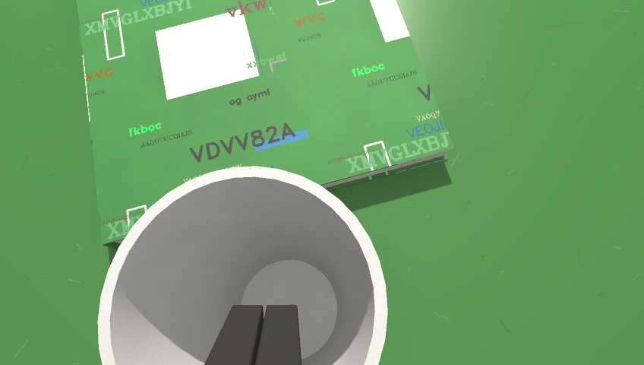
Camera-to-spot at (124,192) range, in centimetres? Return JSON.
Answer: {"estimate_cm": 19.7}
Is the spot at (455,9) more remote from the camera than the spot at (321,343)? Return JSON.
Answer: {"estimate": true}
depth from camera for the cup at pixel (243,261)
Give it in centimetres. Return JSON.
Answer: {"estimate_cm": 17.2}
